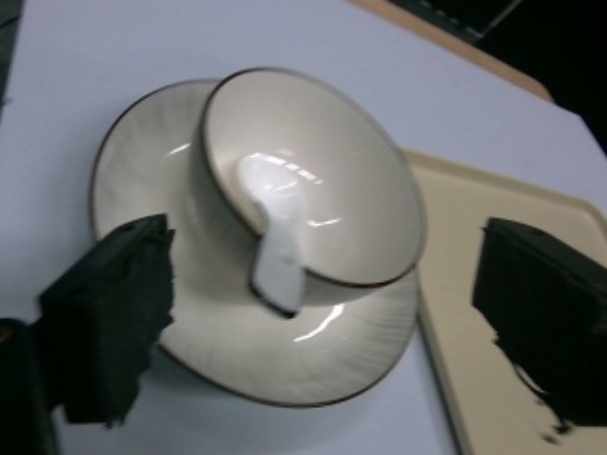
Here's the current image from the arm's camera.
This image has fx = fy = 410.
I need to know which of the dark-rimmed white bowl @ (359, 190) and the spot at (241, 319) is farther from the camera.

The dark-rimmed white bowl @ (359, 190), it's more distant.

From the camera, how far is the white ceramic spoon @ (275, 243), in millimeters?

Roughly 138 mm.

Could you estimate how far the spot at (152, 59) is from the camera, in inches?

About 10.1 in from the camera.

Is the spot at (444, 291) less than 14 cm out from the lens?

No.

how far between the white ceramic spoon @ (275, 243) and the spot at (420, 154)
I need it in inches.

9.8 in

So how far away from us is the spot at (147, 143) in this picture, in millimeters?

202 mm or so.

